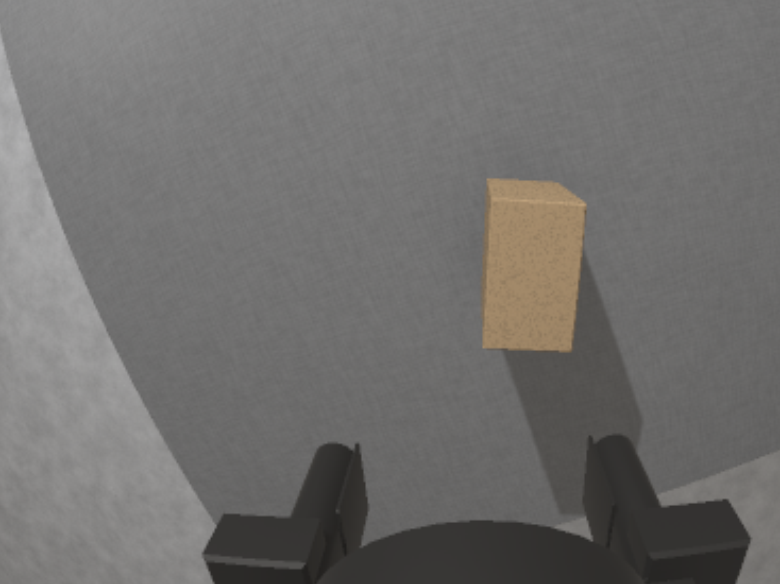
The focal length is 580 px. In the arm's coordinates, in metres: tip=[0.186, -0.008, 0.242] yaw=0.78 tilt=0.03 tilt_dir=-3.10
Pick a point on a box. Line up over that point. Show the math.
Box: at (530, 266)
Going straight down, the gripper lands at: (475, 276)
Gap right in the image ≈ 0.025 m
Gap up in the image ≈ 0.029 m
Image right, in the arm's axes = (cos(yaw), sin(yaw)) = (cos(0.78), sin(0.78)) = (0.711, 0.703)
Image up, in the arm's axes = (-sin(yaw), cos(yaw)) = (-0.703, 0.711)
Move = gap right × image right + gap up × image up = 0.025 × (0.711, 0.703) + 0.029 × (-0.703, 0.711) = (-0.003, 0.038) m
Target = tip + move = (0.186, -0.008) + (-0.003, 0.038) = (0.183, 0.030) m
Distance to move = √((-0.003)² + 0.038²) = 0.038 m
Lined up to begin with (within 0.02 m)? 0.038 ≥ 0.02, so no
